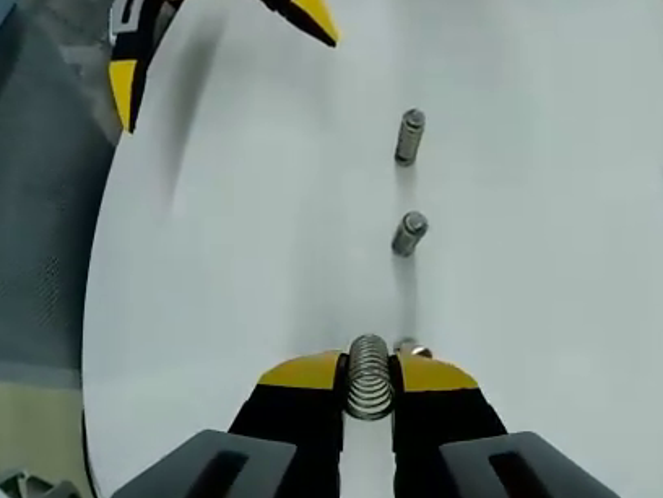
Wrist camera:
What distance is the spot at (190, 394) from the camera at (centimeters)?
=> 22.6 cm
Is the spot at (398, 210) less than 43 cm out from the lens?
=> yes
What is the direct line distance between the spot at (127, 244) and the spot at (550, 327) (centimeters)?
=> 34.1 cm
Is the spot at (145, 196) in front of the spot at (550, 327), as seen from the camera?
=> no
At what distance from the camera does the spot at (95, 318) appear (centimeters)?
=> 24.3 cm
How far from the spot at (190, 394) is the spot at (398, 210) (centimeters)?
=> 20.7 cm
